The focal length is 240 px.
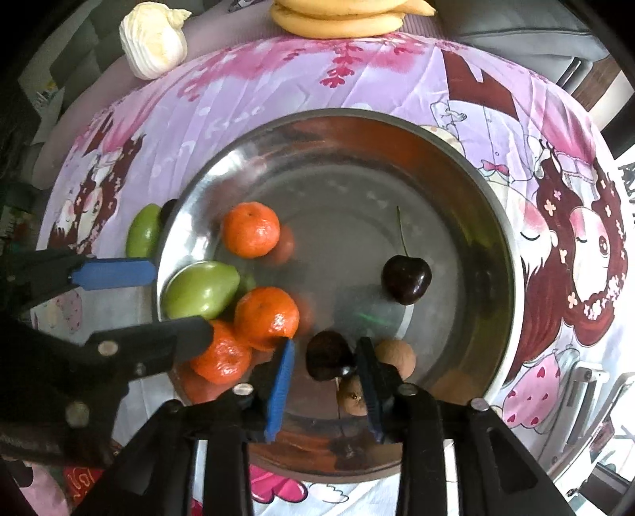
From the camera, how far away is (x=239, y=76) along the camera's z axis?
0.20m

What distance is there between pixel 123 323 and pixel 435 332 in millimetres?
269

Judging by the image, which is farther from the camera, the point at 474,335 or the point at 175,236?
the point at 175,236

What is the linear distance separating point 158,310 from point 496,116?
32.3 cm

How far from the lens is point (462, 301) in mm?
132

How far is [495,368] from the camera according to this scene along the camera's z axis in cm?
10.0

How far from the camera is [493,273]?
0.12 m

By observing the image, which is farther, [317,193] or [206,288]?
[317,193]

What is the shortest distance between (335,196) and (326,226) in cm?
2.2

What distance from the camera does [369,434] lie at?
130 millimetres

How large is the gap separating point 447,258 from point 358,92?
161 millimetres

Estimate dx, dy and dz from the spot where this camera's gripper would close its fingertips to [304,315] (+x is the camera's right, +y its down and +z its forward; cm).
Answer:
(-1.2, -1.3, 2.3)

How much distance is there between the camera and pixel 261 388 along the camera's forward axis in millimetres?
79

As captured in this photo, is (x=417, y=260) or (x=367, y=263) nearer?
(x=417, y=260)

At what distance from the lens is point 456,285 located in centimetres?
13.5

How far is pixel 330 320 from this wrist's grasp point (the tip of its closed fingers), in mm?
23

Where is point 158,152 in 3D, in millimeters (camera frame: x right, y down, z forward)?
(-178, -137, 198)

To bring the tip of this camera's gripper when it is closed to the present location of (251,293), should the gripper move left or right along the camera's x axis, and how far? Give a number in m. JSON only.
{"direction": "left", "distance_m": 0.041}

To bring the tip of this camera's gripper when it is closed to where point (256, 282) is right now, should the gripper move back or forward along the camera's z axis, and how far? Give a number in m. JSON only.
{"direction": "forward", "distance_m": 0.031}

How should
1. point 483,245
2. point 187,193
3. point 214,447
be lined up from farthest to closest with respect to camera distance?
point 187,193
point 483,245
point 214,447

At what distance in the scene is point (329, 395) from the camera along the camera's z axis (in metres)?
0.14

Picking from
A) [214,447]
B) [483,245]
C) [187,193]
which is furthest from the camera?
[187,193]

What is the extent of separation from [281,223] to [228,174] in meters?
0.05

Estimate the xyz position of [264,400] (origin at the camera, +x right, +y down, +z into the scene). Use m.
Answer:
(-0.019, 0.041, 0.073)

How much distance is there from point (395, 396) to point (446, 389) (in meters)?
0.07

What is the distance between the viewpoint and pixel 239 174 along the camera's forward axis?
155 millimetres

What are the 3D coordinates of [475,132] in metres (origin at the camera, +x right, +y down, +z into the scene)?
(0.128, -0.121, 0.146)
